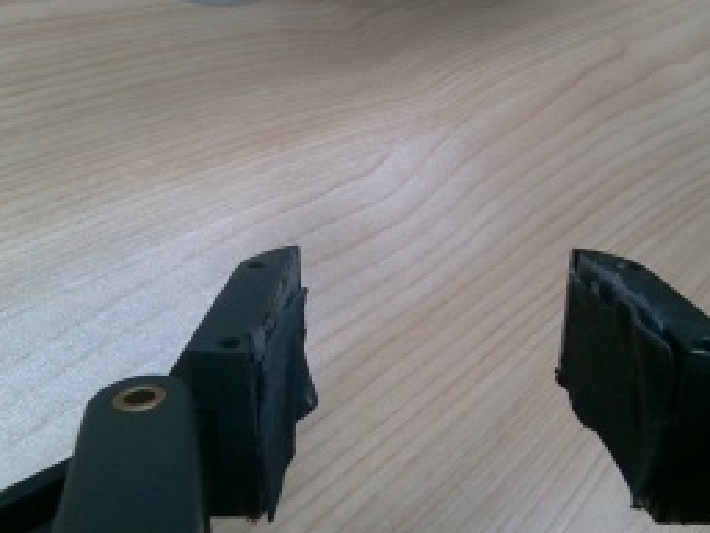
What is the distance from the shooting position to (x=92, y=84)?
0.170 metres

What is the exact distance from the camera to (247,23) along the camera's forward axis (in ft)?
0.656

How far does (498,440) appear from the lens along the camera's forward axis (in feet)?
0.563

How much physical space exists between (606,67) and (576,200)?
0.273 ft

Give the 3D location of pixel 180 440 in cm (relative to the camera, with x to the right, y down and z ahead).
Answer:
(-1.9, 1.9, 6.4)

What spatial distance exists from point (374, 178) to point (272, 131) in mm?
35

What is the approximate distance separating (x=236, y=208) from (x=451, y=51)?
115mm

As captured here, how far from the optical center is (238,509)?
3.11 inches

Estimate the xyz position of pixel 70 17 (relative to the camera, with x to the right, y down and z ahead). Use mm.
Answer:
(-81, -71, 176)

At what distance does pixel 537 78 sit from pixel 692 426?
203mm

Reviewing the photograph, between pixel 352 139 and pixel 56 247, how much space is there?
9.4 cm

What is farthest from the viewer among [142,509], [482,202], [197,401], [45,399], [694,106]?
[694,106]

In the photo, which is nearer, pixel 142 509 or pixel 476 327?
pixel 142 509

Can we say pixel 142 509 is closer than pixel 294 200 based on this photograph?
Yes

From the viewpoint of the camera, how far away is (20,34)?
0.551 feet

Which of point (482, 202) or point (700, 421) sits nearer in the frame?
point (700, 421)

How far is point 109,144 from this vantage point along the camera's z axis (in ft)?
0.539

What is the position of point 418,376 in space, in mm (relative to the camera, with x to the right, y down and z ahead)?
(18, 32, 170)

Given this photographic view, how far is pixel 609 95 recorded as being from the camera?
0.261 metres

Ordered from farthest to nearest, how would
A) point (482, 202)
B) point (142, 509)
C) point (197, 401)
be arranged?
point (482, 202) > point (197, 401) > point (142, 509)

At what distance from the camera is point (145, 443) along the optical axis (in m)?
0.064

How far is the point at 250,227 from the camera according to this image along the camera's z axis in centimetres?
17.0

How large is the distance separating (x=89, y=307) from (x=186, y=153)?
52 mm
